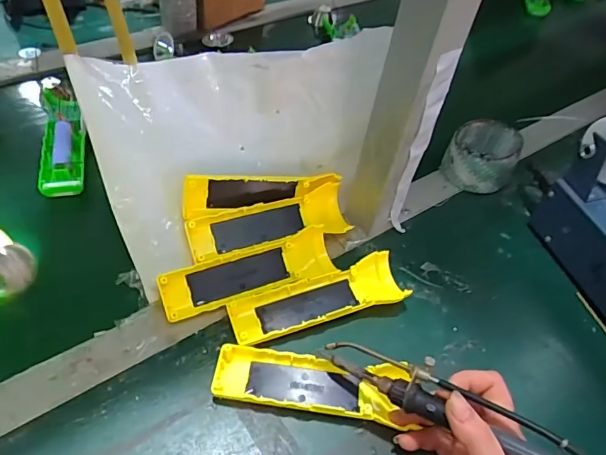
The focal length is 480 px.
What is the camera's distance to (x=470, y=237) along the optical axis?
0.588 meters

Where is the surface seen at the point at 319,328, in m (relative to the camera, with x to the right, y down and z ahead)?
(0.015, 0.091, 0.432)

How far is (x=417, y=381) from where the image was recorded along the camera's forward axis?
0.353 m

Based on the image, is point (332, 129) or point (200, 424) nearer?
point (200, 424)

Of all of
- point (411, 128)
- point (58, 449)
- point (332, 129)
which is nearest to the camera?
point (58, 449)

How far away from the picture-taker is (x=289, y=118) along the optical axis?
0.486 metres

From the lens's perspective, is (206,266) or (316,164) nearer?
(206,266)

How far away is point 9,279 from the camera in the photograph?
16.32 inches

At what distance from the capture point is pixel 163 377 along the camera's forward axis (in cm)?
39.4

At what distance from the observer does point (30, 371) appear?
382 mm

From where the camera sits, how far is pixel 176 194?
46.8 centimetres

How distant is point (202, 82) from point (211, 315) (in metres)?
0.220

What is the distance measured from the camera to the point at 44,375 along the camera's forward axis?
381 mm

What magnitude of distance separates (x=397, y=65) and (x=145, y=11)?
574mm

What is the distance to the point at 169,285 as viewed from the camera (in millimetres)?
422

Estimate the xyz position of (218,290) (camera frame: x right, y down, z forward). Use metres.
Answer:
(-0.078, 0.058, 0.442)

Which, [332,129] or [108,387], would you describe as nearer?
[108,387]

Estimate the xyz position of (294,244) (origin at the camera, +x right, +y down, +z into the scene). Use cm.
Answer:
(-0.8, 1.7, 47.0)

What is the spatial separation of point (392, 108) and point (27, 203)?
389 millimetres

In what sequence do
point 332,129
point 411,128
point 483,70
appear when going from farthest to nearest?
1. point 483,70
2. point 332,129
3. point 411,128

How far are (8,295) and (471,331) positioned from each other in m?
0.426

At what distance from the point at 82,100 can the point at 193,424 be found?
0.925 ft

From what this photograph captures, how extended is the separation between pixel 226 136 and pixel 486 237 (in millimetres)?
328
